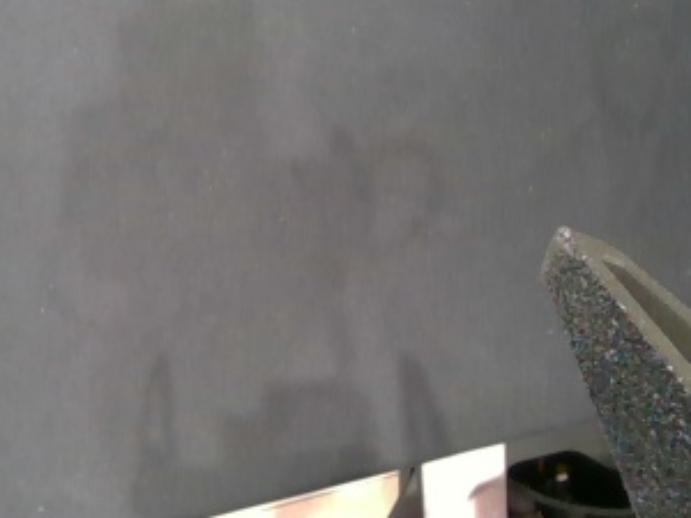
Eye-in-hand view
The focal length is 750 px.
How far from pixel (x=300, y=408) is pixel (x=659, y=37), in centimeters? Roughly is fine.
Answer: Approx. 22cm.
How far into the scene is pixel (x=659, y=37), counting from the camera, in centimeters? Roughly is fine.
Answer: Approx. 35cm.
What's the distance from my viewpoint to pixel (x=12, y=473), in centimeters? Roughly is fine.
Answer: Approx. 31cm.
